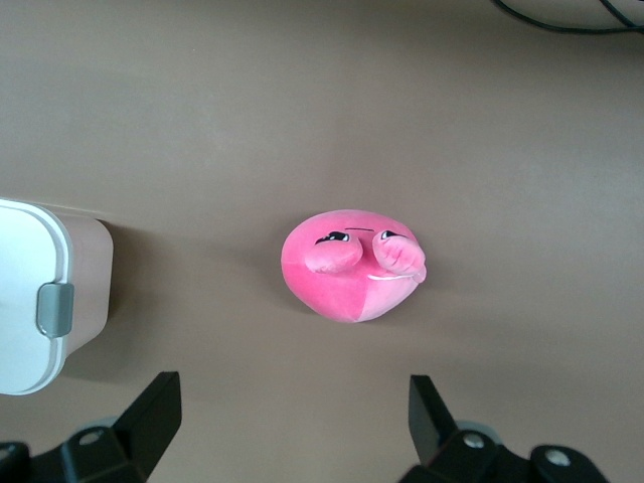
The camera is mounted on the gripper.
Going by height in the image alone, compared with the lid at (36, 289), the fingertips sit lower.
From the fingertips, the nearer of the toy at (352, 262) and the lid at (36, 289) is the toy.
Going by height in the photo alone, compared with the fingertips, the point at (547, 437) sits lower.
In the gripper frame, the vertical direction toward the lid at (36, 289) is down.
